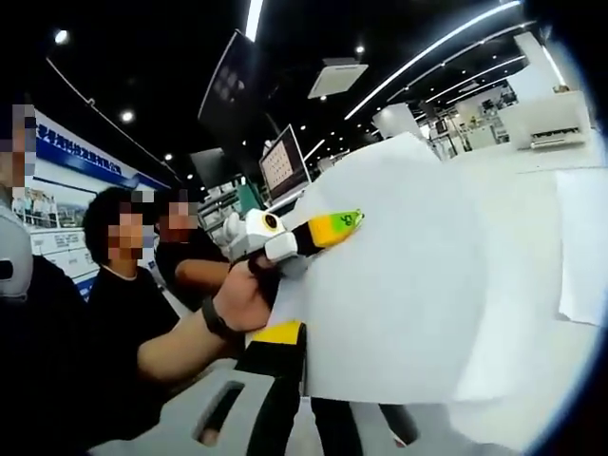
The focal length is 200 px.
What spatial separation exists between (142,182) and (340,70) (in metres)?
3.486

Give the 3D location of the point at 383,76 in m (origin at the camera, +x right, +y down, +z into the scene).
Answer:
(1.710, -3.361, 3.153)

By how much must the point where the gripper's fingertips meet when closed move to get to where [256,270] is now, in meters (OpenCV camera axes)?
(-0.067, -0.010, 0.098)

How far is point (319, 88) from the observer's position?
2.732m

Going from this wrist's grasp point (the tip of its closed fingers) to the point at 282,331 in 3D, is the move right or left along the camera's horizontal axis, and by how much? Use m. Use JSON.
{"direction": "left", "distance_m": 0.023}

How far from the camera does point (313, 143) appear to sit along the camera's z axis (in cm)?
511.9

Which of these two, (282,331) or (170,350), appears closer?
(282,331)

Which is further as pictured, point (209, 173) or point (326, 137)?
point (326, 137)

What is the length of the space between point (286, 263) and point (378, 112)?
20.520ft

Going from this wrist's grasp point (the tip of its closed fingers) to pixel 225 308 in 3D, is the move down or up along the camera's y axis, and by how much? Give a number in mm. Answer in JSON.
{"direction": "down", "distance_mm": 41}

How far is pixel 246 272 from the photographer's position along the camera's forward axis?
0.756 ft

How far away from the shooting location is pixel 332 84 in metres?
2.675

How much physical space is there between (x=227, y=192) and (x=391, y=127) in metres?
4.871

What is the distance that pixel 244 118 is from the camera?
2.408 feet

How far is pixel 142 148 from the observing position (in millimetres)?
2266

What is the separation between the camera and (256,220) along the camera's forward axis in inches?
9.77

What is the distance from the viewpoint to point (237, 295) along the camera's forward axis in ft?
0.734

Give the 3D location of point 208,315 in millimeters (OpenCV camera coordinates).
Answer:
(-123, 109, 219)

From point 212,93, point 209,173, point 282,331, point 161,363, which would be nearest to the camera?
point 282,331

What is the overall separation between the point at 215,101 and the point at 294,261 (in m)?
0.940

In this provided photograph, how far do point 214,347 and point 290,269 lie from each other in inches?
6.30

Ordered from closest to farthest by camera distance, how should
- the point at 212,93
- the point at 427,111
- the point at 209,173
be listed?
the point at 212,93, the point at 209,173, the point at 427,111

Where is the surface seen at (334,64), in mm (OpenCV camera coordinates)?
(448, -2481, 2194)

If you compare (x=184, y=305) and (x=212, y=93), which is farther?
(x=184, y=305)

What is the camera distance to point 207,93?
0.728 meters

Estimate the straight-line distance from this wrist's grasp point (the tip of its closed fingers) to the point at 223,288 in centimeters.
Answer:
15.6
